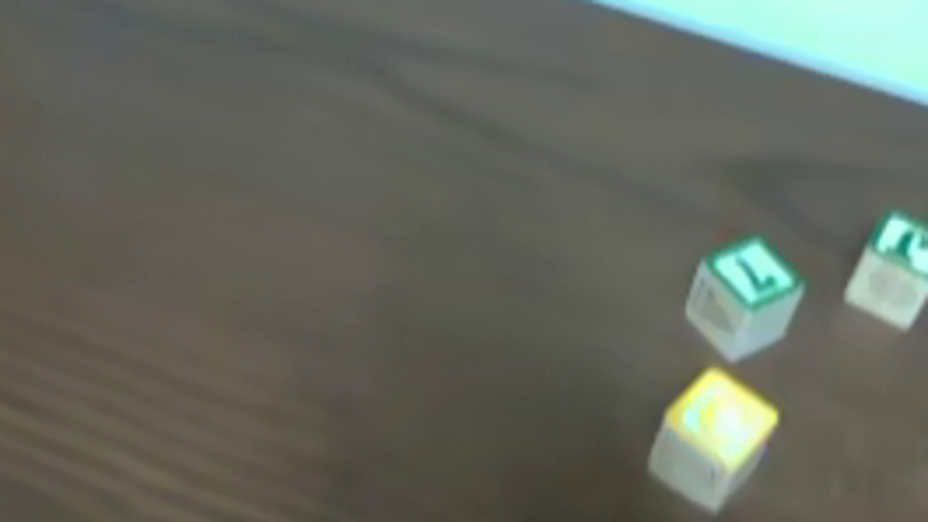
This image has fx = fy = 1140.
In a selfie-style mirrored version of this photo, is the yellow-faced cube located at (709, 450) on the left side?
yes
With 12 o'clock as straight ahead, which is closer to the direction of the yellow-faced cube located at (709, 450) for a viewer in front of the camera looking back at it: 3 o'clock or 9 o'clock?
9 o'clock
